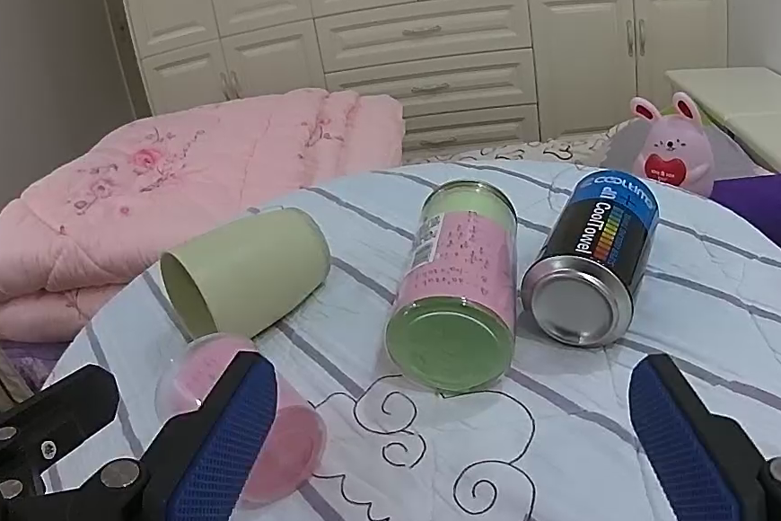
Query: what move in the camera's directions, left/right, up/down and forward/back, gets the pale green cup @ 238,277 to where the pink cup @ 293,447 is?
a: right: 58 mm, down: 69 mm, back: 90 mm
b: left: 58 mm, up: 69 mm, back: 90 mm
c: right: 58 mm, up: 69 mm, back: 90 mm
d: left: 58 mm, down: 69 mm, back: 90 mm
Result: a
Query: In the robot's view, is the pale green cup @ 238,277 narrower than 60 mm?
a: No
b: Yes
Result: a
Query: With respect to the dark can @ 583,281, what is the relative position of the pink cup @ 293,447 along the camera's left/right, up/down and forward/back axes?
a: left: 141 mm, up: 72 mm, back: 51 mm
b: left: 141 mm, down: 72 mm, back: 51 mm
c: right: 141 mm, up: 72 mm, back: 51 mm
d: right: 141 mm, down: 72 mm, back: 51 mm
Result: b
